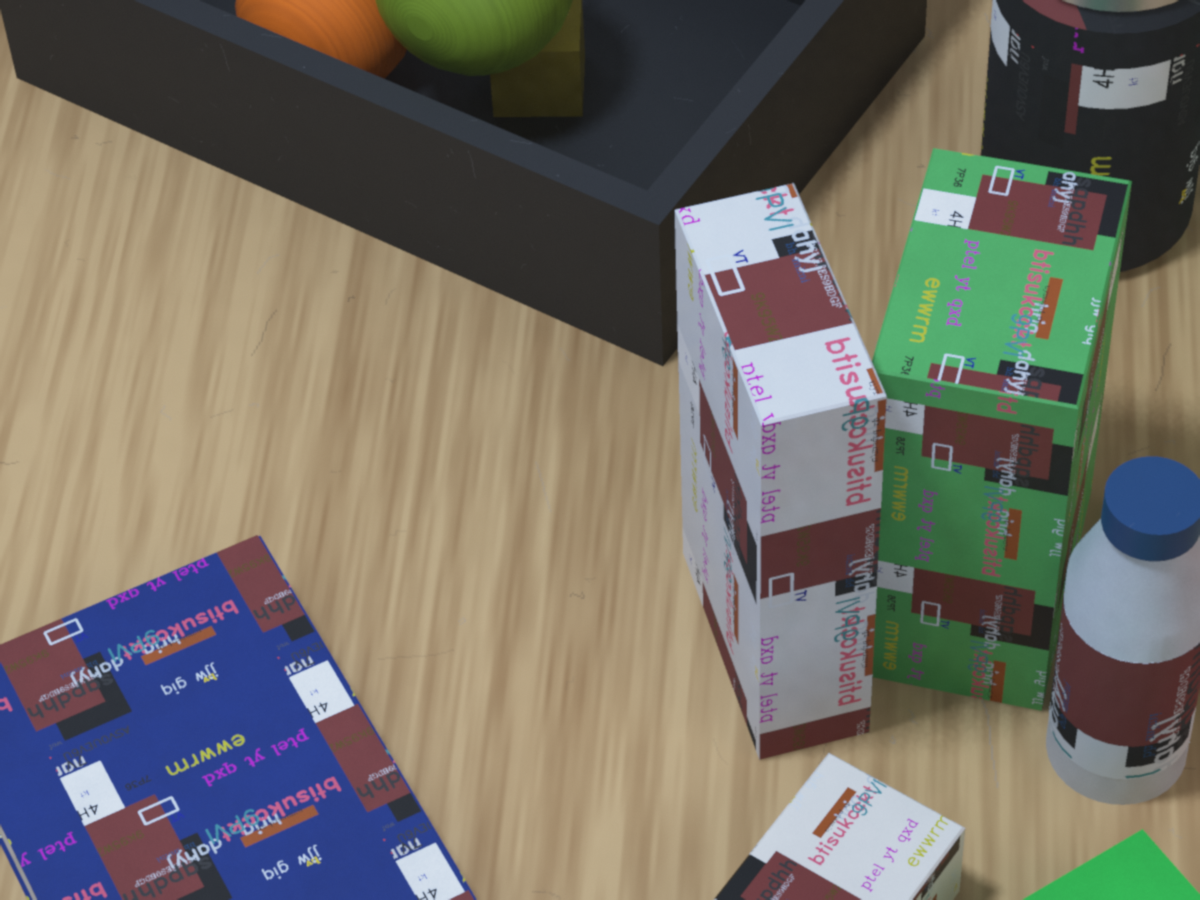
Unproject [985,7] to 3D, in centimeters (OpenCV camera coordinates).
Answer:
(15.4, -17.6, 130.6)

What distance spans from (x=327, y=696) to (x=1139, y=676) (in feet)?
0.853

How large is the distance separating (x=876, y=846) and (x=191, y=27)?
1.356 feet

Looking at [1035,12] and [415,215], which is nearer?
[1035,12]

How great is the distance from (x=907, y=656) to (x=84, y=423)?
31.5 centimetres

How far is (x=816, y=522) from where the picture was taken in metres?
0.990

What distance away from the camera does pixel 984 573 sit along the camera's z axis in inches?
40.98

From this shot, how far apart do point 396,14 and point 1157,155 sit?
0.281 m

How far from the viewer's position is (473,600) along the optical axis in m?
1.128

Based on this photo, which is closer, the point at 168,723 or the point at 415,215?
the point at 168,723

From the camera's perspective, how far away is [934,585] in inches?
41.44

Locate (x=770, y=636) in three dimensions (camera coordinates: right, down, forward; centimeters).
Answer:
(5.4, 5.9, 102.9)

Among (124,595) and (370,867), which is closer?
(370,867)

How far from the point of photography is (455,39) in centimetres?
119.4

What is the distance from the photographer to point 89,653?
107.5 centimetres

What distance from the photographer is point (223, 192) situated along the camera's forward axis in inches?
49.43

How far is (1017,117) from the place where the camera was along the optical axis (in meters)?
1.164

